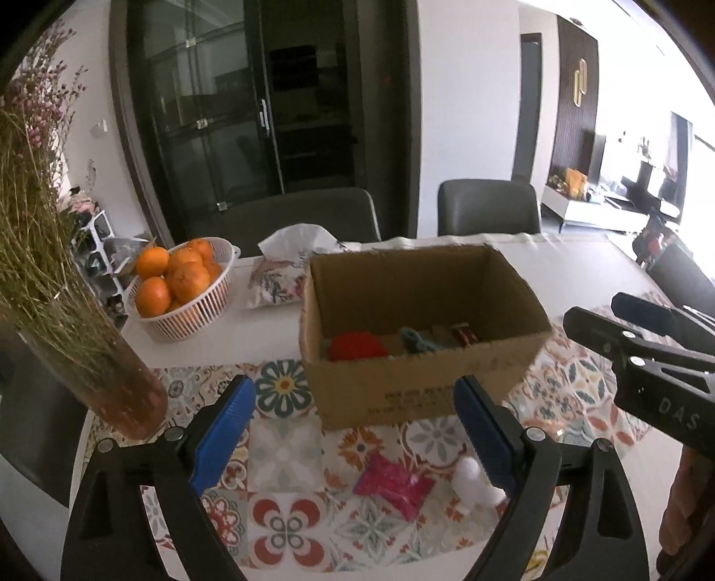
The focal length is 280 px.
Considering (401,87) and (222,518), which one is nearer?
(222,518)

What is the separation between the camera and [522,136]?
211.0cm

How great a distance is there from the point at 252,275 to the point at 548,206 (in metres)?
2.837

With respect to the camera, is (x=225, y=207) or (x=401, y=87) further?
(x=225, y=207)

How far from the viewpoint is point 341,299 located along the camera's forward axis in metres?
0.350

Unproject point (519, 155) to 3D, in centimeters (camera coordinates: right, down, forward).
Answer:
(179.3, -161.4, 227.1)

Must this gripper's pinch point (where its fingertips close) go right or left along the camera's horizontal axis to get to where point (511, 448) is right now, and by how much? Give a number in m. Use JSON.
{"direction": "right", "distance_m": 0.048}

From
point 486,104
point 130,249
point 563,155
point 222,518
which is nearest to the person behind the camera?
point 222,518

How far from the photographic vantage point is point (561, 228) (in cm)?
204.2

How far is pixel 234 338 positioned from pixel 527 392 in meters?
0.463

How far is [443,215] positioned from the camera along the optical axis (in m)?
0.646

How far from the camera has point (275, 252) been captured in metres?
0.457

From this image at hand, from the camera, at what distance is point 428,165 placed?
1.265 m

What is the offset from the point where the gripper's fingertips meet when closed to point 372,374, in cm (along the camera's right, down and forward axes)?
(1.5, 2.2, 8.6)

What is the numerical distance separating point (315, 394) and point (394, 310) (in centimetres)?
17.8

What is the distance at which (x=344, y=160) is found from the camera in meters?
1.435

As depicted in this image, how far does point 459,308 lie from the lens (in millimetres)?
379

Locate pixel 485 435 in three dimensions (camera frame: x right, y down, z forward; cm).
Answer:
(4.6, 4.6, 8.0)

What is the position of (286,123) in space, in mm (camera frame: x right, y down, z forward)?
(-367, -980, 1222)

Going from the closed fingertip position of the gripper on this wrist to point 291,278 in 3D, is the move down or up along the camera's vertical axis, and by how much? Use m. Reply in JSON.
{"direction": "up", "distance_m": 0.077}

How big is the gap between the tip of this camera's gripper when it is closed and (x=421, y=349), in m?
0.148

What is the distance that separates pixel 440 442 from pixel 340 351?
0.536 ft

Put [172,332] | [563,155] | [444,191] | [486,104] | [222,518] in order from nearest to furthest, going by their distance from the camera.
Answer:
[222,518] → [172,332] → [444,191] → [486,104] → [563,155]

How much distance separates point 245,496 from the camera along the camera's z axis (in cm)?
24.5

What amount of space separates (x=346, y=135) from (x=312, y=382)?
1501mm

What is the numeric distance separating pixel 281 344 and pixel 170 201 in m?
1.475
